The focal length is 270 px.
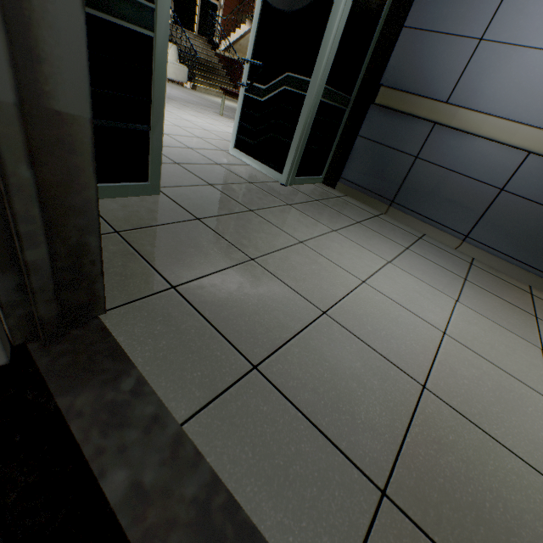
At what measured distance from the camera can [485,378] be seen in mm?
1257

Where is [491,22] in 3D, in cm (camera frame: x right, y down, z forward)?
(181, -205, 223)

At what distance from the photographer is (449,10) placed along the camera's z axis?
93.4 inches

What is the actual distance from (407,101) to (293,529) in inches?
131

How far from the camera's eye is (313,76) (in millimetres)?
2422

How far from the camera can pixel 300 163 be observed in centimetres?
299

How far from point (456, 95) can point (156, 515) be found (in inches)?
136

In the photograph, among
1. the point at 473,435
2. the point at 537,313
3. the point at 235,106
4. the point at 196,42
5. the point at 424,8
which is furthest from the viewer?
the point at 196,42

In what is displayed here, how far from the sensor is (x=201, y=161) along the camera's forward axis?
9.21ft

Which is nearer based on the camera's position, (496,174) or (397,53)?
(496,174)

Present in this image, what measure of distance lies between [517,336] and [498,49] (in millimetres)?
2344

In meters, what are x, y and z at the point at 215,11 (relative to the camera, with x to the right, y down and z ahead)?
(-2.84, -13.11, 13.69)

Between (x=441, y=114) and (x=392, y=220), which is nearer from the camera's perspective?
(x=441, y=114)

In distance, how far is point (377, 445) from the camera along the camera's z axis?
85cm

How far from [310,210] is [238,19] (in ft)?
57.8

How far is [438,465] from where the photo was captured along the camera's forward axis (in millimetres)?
852

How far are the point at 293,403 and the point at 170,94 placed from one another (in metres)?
8.03

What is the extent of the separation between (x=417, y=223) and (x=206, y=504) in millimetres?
3104

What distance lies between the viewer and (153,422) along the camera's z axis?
2.38ft

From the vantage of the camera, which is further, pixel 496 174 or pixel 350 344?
pixel 496 174

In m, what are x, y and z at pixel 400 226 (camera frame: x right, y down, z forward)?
(1.39, -0.48, 2.91)

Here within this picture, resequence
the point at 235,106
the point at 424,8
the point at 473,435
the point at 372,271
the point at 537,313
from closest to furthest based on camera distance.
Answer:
the point at 473,435, the point at 372,271, the point at 537,313, the point at 424,8, the point at 235,106

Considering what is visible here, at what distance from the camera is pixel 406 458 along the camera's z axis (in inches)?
33.1
